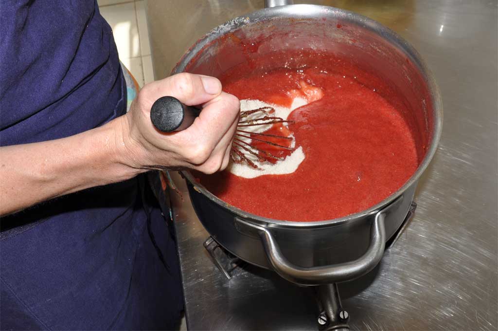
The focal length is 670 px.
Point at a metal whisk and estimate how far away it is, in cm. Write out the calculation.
Location: (241, 145)
Edge pixels: (150, 110), (293, 149)
Size in pixels = √((293 - 150)² + (149 - 110)²) = 148 px
Real size ≈ 22.1 cm
Distance from the camera = focal length × real size / size in pixels = 670 × 22.1 / 148 = 100.0 cm
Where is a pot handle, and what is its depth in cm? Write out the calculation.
Location: (325, 270)
Edge pixels: (268, 260), (382, 254)
Size in pixels = √((382 - 268)² + (260 - 254)²) = 114 px
Real size ≈ 13.6 cm
Distance from the camera = focal length × real size / size in pixels = 670 × 13.6 / 114 = 79.9 cm
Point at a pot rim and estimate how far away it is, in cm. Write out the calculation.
Location: (348, 18)
Edge pixels: (221, 24), (424, 170)
Size in pixels = √((424 - 221)² + (170 - 24)²) = 250 px
Real size ≈ 35.6 cm
Distance from the camera = focal length × real size / size in pixels = 670 × 35.6 / 250 = 95.4 cm
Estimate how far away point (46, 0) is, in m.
0.897
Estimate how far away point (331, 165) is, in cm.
100.2
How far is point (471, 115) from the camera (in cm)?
112.6
